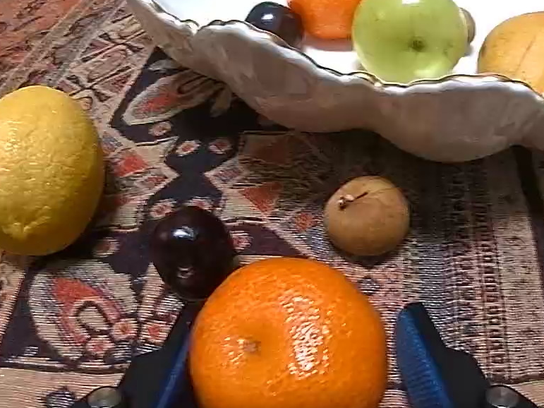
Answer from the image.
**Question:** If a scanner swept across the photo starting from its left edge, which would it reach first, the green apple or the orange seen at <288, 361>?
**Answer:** the orange

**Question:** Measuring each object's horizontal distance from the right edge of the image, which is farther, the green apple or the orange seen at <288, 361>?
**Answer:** the orange

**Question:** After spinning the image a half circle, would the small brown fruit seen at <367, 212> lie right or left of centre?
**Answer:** left

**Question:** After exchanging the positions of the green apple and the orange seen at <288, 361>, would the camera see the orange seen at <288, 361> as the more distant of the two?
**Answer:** yes

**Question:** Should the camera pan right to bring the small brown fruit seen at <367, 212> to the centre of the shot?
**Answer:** yes

